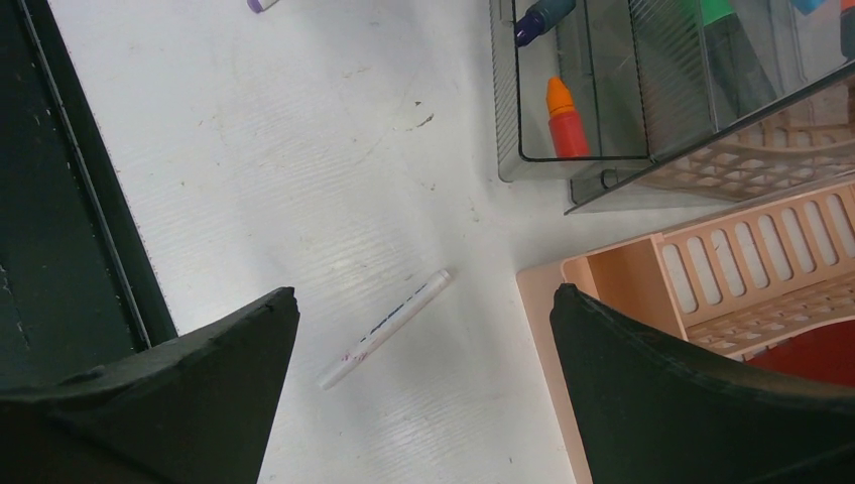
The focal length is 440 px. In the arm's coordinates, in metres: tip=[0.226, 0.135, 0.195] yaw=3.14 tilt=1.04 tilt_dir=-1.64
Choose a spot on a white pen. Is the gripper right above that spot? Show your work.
White pen: pixel (432, 287)
Where the gripper would land: (401, 307)
Offset right in the picture ≈ 0.023 m
Offset up in the picture ≈ 0.014 m
Picture right, in the arm's axes = (cos(yaw), sin(yaw)) = (cos(3.14), sin(3.14)) = (-1.000, 0.002)
Picture up, in the arm's axes = (-sin(yaw), cos(yaw)) = (-0.002, -1.000)
Move = offset right × picture right + offset up × picture up = 0.023 × (-1.000, 0.002) + 0.014 × (-0.002, -1.000) = (-0.023, -0.014) m
New position = tip + move = (0.226, 0.135) + (-0.023, -0.014) = (0.203, 0.121) m
Distance to move = √((-0.023)² + (-0.014)²) = 0.027 m
Lined up (within 0.02 m)? 0.027 ≥ 0.02, so no
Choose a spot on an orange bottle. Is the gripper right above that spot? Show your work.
Orange bottle: pixel (565, 120)
Where the gripper would land: (401, 307)
Offset right in the picture ≈ 0.103 m
Offset up in the picture ≈ 0.119 m
Picture right, in the arm's axes = (cos(yaw), sin(yaw)) = (cos(3.14), sin(3.14)) = (-1.000, 0.002)
Picture up, in the arm's axes = (-sin(yaw), cos(yaw)) = (-0.002, -1.000)
Move = offset right × picture right + offset up × picture up = 0.103 × (-1.000, 0.002) + 0.119 × (-0.002, -1.000) = (-0.103, -0.119) m
New position = tip + move = (0.226, 0.135) + (-0.103, -0.119) = (0.123, 0.016) m
Distance to move = √((-0.103)² + (-0.119)²) = 0.157 m
Lined up (within 0.02 m)? 0.157 ≥ 0.02, so no
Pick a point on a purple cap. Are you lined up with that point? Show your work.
Purple cap: pixel (529, 27)
Where the gripper would land: (401, 307)
Offset right in the picture ≈ 0.082 m
Offset up in the picture ≈ 0.185 m
Picture right, in the arm's axes = (cos(yaw), sin(yaw)) = (cos(3.14), sin(3.14)) = (-1.000, 0.002)
Picture up, in the arm's axes = (-sin(yaw), cos(yaw)) = (-0.002, -1.000)
Move = offset right × picture right + offset up × picture up = 0.082 × (-1.000, 0.002) + 0.185 × (-0.002, -1.000) = (-0.082, -0.185) m
New position = tip + move = (0.226, 0.135) + (-0.082, -0.185) = (0.144, -0.050) m
Distance to move = √((-0.082)² + (-0.185)²) = 0.202 m
Lined up (within 0.02 m)? 0.202 ≥ 0.02, so no
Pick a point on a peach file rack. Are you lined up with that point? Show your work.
Peach file rack: pixel (737, 279)
Where the gripper would land: (401, 307)
Offset right in the picture ≈ 0.282 m
Offset up in the picture ≈ 0.021 m
Picture right, in the arm's axes = (cos(yaw), sin(yaw)) = (cos(3.14), sin(3.14)) = (-1.000, 0.002)
Picture up, in the arm's axes = (-sin(yaw), cos(yaw)) = (-0.002, -1.000)
Move = offset right × picture right + offset up × picture up = 0.282 × (-1.000, 0.002) + 0.021 × (-0.002, -1.000) = (-0.282, -0.020) m
New position = tip + move = (0.226, 0.135) + (-0.282, -0.020) = (-0.056, 0.115) m
Distance to move = √((-0.282)² + (-0.020)²) = 0.283 m
Lined up (within 0.02 m)? 0.283 ≥ 0.02, so no
